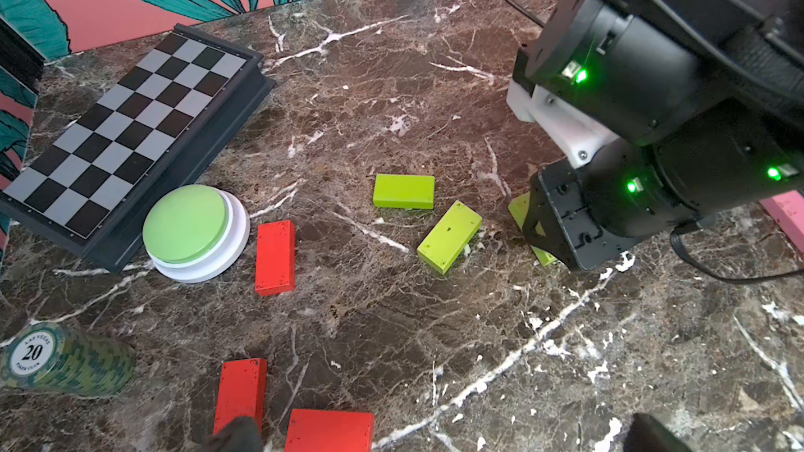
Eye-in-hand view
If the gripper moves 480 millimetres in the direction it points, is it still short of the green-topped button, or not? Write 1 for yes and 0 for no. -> 0
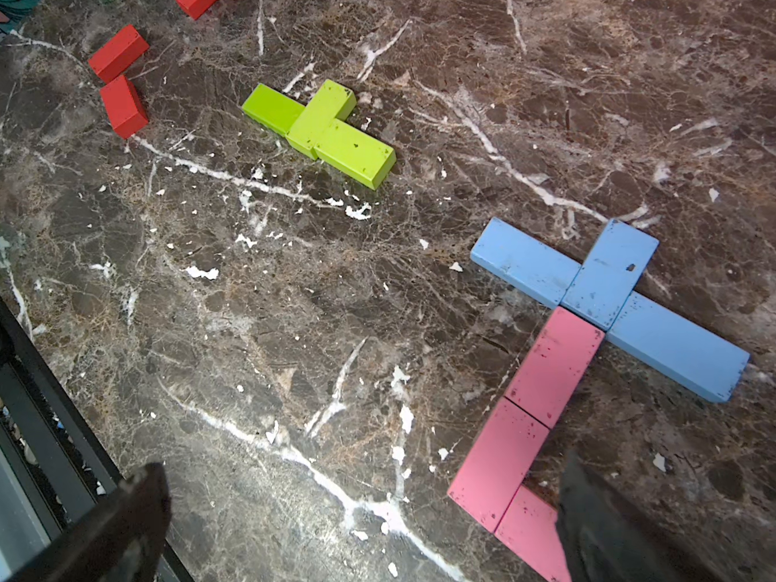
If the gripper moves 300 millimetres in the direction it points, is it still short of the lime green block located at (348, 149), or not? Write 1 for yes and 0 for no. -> 0
